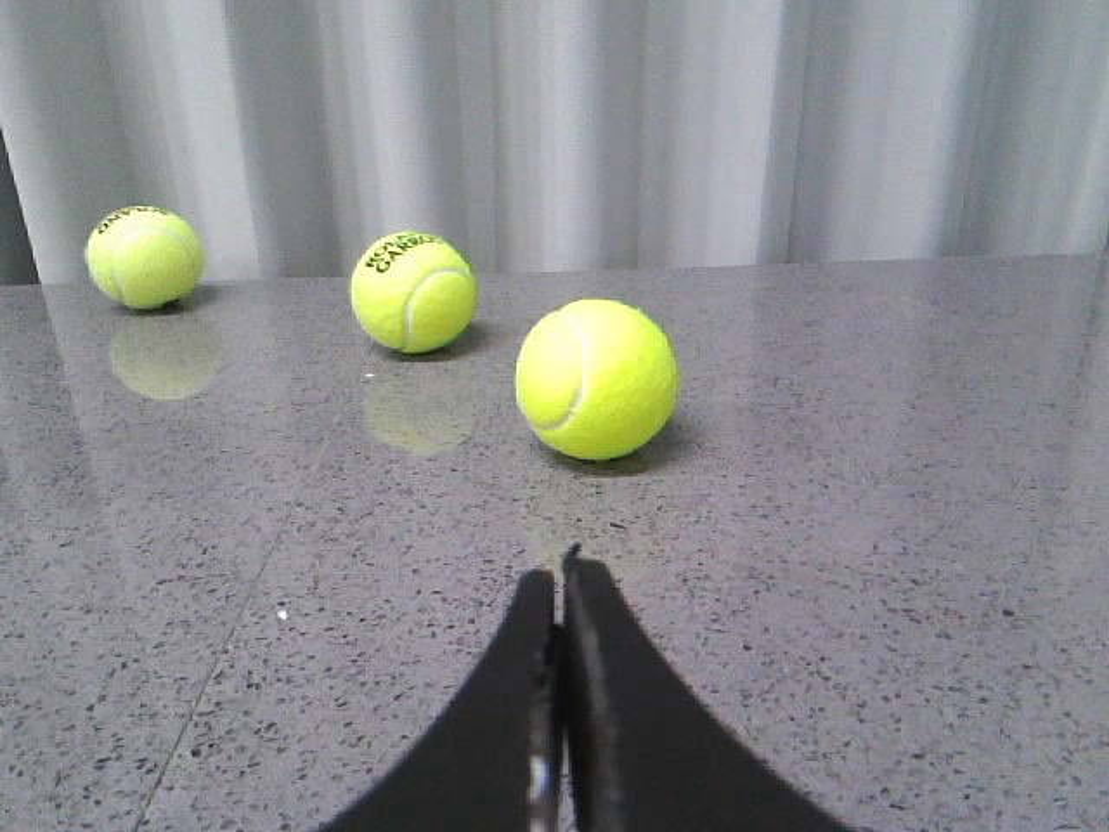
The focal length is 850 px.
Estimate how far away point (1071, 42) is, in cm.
60.8
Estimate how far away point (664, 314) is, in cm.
54.0
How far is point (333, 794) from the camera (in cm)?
20.5
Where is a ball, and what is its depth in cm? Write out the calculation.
Position in the image: (598, 380)
Edges: (525, 415), (669, 343)
Size in the image = sqrt((669 - 525)^2 + (415 - 343)^2) = 161 px
Real size ≈ 6.5 cm
Depth = focal length * real size / size in the image = 850 * 6.5 / 161 = 34.3 cm
